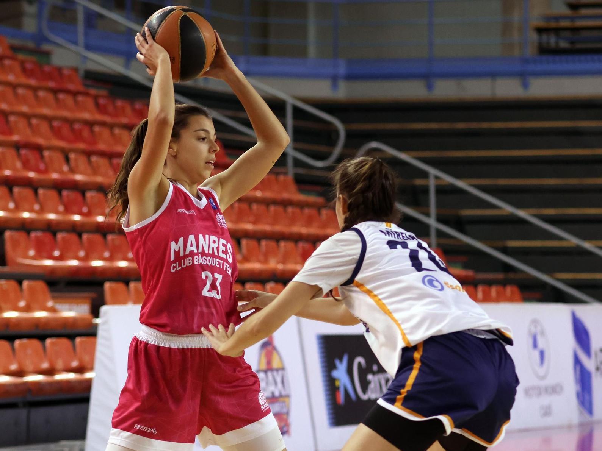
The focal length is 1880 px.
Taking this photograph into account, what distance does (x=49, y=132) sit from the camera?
19981 mm

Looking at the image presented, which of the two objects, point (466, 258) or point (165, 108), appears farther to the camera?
point (466, 258)

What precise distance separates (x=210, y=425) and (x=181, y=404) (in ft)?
0.70

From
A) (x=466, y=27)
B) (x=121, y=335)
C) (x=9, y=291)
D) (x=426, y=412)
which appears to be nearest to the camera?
(x=426, y=412)

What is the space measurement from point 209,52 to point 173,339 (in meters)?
1.15

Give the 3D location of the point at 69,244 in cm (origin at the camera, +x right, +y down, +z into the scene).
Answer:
(-203, 17, 1653)

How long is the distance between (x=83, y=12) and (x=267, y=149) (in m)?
19.7

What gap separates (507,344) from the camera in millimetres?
5560

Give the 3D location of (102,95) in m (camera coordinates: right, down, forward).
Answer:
(-2.45, -1.61, 23.22)

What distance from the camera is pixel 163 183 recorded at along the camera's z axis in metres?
5.63

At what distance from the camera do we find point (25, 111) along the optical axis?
20194mm

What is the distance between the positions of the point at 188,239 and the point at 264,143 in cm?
98

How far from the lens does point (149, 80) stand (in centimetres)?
2543

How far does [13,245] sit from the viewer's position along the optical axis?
15766mm

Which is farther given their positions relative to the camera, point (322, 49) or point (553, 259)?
point (322, 49)

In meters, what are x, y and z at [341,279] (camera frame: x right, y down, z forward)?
(0.12, 0.16, 5.44)

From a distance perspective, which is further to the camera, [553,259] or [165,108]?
[553,259]

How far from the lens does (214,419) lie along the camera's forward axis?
561 cm

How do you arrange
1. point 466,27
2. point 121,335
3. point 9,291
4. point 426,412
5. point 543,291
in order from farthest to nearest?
point 466,27 > point 543,291 > point 9,291 > point 121,335 > point 426,412

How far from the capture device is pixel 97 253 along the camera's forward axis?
16.8 metres

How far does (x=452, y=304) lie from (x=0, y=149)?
1326cm

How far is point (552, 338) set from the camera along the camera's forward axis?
17131mm

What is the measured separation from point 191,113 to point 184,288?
2.09ft
